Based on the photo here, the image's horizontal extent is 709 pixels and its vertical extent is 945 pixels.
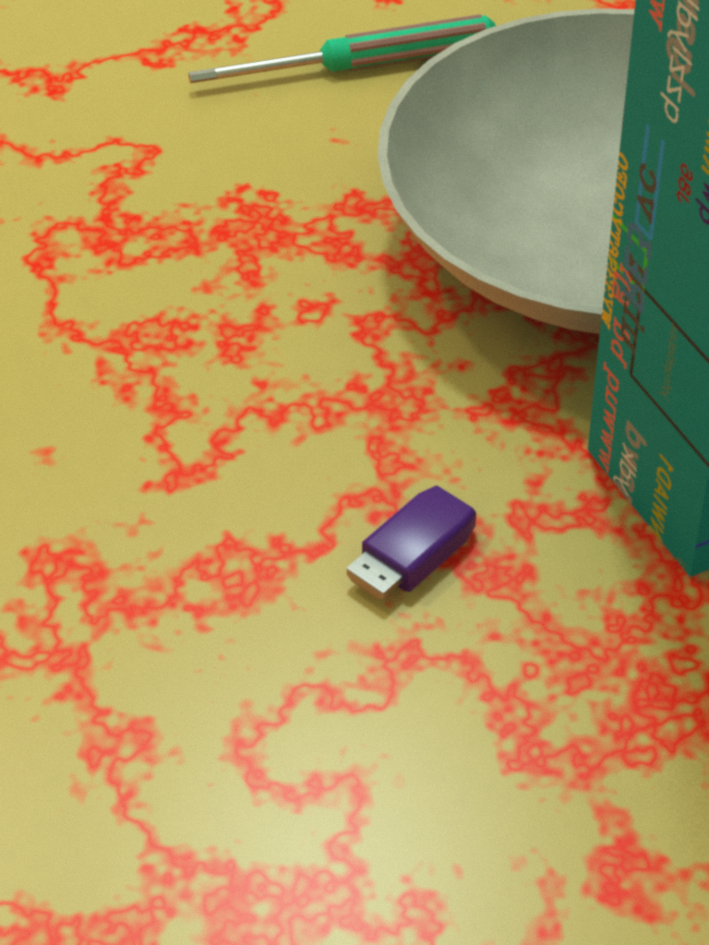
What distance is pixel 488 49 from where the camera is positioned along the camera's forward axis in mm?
686

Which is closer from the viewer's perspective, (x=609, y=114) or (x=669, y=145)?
(x=669, y=145)

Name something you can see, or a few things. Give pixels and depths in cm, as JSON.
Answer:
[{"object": "screwdriver", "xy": [366, 48], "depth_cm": 72.7}]

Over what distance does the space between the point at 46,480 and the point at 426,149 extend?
0.178 m

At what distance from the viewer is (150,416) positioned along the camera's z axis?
612 millimetres

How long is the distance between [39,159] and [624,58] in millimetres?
212

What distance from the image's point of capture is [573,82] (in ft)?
2.286

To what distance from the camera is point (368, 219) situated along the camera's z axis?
67.6 centimetres

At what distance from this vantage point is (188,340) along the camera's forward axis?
2.083ft

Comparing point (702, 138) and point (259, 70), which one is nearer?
point (702, 138)

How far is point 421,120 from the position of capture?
668 millimetres

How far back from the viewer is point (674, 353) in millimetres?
525

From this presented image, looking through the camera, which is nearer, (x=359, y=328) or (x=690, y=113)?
(x=690, y=113)

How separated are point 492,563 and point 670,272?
10.6 cm

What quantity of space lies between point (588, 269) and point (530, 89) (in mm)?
82

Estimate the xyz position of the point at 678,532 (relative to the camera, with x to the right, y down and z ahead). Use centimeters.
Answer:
(9.3, 1.7, 56.0)

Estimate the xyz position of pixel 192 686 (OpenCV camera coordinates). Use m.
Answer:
(-0.045, 0.059, 0.540)

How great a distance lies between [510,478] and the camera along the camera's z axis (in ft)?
1.941
